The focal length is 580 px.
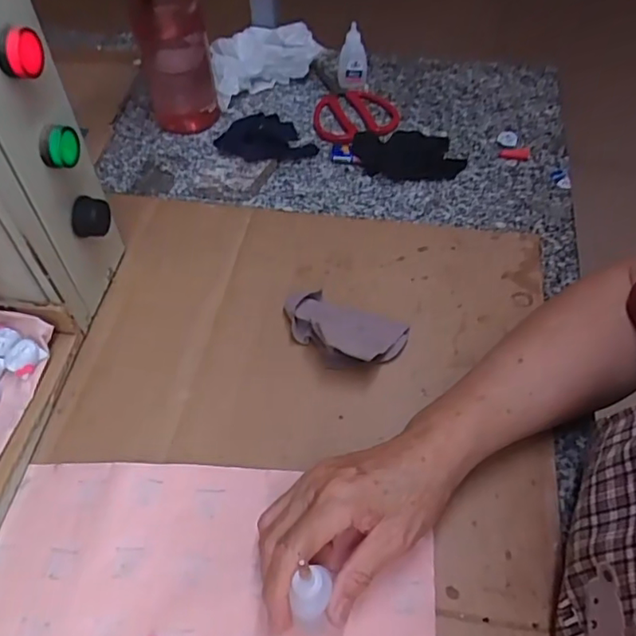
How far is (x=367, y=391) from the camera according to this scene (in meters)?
0.44

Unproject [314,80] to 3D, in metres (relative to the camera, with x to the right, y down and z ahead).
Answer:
(-0.005, -0.298, 0.732)

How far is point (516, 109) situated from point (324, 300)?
1.239 ft

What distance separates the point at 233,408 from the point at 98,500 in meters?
0.11

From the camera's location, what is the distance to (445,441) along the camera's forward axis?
1.172 ft

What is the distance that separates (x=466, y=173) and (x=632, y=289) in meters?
0.24

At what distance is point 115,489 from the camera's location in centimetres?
40.1

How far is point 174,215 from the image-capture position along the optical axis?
0.58 meters

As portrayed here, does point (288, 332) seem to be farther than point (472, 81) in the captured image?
No

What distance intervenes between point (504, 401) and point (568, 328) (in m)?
0.08

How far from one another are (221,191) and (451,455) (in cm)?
36.3

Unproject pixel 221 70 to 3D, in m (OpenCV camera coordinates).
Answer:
(-0.114, -0.290, 0.683)

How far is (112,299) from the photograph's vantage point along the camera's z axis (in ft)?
1.70

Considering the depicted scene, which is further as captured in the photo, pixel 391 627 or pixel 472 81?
pixel 472 81

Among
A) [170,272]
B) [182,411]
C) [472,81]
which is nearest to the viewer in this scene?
[182,411]

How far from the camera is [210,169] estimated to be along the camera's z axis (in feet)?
1.97

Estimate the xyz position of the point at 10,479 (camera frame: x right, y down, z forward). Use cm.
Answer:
(-20.8, 10.9, 39.4)

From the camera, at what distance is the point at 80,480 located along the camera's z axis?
1.332ft

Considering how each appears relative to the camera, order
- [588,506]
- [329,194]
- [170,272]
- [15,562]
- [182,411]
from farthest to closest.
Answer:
[329,194], [170,272], [182,411], [15,562], [588,506]

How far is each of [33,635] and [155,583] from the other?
2.96 inches

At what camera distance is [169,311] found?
1.696ft

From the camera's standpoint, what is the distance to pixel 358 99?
0.69 m

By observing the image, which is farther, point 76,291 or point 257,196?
point 257,196
